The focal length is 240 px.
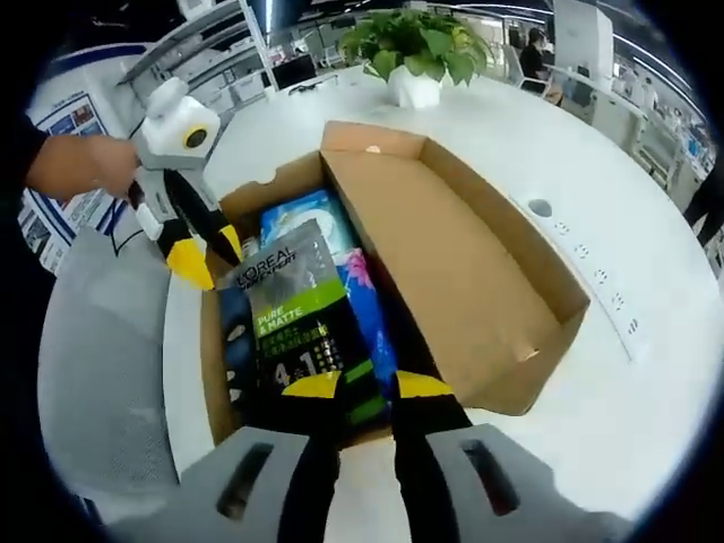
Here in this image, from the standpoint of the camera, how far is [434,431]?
2.26 inches

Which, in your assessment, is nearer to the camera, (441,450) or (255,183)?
(441,450)

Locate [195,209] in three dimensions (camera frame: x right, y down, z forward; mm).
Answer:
(-168, -58, 191)

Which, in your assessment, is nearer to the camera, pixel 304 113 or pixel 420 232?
pixel 420 232

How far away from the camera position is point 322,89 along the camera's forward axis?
2.864 feet

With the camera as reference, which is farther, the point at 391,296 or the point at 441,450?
the point at 391,296

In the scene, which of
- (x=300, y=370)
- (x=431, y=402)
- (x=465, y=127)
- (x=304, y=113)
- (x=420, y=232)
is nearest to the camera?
(x=431, y=402)

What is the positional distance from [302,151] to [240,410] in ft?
1.65

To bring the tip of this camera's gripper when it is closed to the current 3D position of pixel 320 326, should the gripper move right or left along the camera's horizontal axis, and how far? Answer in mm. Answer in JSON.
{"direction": "left", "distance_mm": 39}

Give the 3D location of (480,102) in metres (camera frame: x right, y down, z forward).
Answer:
(0.337, -0.477, 0.504)

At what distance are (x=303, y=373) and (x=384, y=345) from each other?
57 mm

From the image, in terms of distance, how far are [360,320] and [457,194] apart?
20.9 cm

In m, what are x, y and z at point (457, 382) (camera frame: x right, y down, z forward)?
(0.049, 0.060, 0.106)

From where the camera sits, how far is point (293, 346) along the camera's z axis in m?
0.15

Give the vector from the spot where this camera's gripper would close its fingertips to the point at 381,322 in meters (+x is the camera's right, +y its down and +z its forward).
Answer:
(0.002, -0.017, 0.036)

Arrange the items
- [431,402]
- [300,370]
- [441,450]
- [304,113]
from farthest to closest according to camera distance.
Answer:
[304,113]
[300,370]
[431,402]
[441,450]

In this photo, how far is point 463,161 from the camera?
25.6cm

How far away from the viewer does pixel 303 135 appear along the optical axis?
0.54 metres

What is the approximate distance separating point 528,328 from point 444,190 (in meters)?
0.19

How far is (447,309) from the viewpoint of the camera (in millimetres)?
141

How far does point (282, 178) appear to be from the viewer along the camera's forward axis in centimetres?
27.3

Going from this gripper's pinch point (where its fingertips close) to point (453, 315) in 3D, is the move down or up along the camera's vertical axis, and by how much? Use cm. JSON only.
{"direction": "up", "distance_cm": 2.6}

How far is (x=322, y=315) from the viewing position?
0.505 feet

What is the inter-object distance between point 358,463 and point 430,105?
2.381 ft

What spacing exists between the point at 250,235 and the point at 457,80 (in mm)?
574

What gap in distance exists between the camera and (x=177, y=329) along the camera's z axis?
0.898 feet

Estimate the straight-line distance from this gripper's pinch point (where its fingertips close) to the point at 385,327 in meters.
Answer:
0.04
